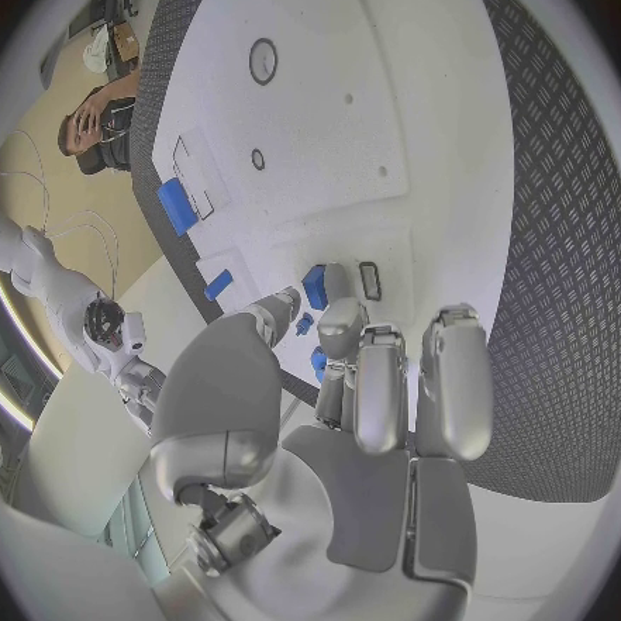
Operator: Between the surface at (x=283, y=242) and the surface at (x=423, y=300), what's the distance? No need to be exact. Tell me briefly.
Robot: Approximately 4 inches.
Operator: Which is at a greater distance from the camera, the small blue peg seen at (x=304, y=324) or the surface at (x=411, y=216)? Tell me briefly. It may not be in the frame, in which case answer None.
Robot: It's the small blue peg seen at (x=304, y=324).
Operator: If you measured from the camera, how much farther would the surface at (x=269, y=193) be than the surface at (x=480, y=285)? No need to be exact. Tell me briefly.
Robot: Estimated 2 inches.
